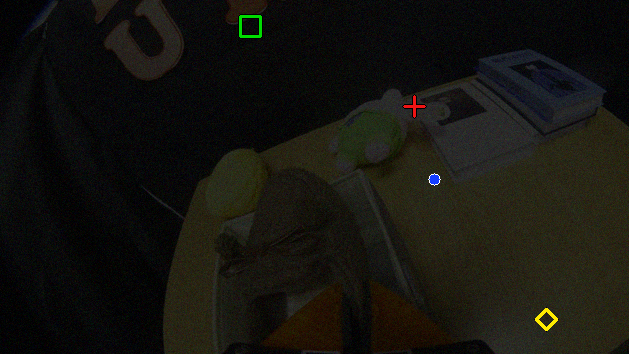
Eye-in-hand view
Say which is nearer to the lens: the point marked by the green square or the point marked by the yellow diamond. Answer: point marked by the yellow diamond
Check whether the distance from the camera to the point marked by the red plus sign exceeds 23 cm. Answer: Yes.
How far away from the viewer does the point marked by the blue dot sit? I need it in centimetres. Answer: 39.7
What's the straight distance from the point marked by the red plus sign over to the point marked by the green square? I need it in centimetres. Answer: 49.4
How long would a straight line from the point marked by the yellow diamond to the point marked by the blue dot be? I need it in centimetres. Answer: 31.3
